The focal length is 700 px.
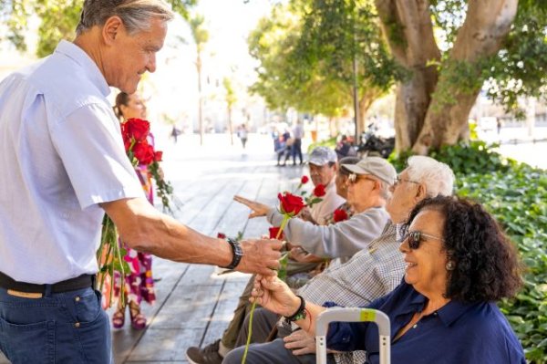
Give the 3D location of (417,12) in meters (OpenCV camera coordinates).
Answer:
(2.45, -2.90, 11.96)

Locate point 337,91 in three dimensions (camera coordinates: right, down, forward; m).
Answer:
(2.81, -3.94, 30.56)

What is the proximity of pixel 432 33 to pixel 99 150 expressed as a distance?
440 inches

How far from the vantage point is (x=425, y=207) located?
2.50 metres

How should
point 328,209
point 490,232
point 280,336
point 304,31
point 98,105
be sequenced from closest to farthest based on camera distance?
point 98,105
point 490,232
point 280,336
point 328,209
point 304,31

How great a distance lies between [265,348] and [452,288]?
102cm

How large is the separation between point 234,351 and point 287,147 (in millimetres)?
22204

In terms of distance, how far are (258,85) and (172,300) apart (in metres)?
26.8

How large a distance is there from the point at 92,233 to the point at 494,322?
1.27 metres

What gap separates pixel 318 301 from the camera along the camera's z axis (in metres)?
3.27

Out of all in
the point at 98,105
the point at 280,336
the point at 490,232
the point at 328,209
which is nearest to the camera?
the point at 98,105

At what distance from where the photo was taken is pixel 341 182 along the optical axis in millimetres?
4945

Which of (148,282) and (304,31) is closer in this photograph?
(148,282)

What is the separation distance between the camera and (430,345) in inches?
91.3

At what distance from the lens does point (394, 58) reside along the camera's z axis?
11398 mm

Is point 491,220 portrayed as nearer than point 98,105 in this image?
No

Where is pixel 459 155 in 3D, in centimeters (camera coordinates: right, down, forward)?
(315, -45, 1187)

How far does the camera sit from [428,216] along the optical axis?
2445mm

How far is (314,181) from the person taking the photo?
5840 millimetres

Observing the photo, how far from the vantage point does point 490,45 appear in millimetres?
10695

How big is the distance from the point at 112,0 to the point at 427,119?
10.7m

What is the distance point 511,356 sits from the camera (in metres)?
2.17
